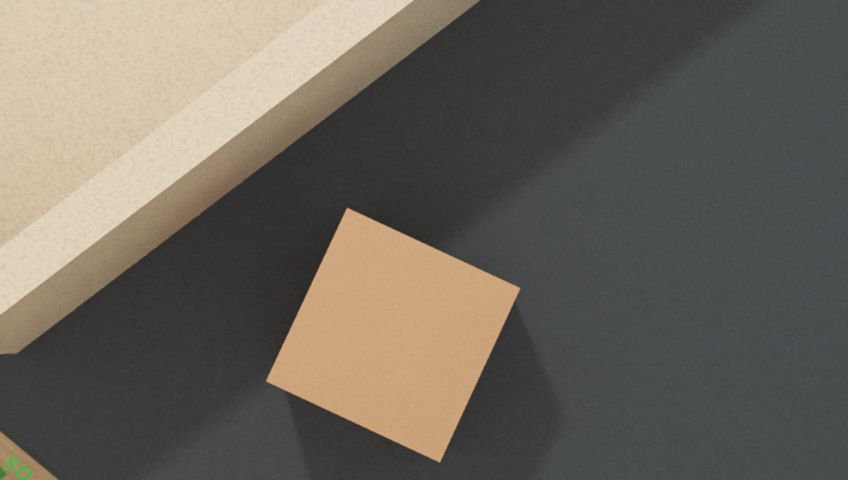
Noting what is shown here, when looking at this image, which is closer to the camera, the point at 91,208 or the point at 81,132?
the point at 91,208

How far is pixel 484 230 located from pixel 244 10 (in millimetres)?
93

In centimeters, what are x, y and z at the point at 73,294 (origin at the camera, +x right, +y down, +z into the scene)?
(-9.5, 1.5, 49.2)

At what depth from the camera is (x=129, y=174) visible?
1.456ft

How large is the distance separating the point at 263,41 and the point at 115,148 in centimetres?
5.2

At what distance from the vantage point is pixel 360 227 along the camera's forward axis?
46.9 cm

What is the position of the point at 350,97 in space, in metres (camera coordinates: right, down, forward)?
(-0.021, -0.041, 0.518)

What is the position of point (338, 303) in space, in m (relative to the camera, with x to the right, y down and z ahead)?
(-0.022, 0.016, 0.468)

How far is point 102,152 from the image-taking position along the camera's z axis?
0.52 metres

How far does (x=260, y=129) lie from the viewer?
46.1cm

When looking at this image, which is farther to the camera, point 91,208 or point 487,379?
point 487,379

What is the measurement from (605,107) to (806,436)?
0.11 metres

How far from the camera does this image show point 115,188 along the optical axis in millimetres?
443

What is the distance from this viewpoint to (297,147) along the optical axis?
1.706 ft

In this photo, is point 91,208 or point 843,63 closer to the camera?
point 91,208

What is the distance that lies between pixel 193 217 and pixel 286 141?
0.04 m

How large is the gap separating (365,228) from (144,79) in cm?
9.1

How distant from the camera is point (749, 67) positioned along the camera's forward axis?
0.52m

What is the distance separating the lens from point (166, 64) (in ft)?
1.70

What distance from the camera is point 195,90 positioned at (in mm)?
517

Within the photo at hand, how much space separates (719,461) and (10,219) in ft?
0.70
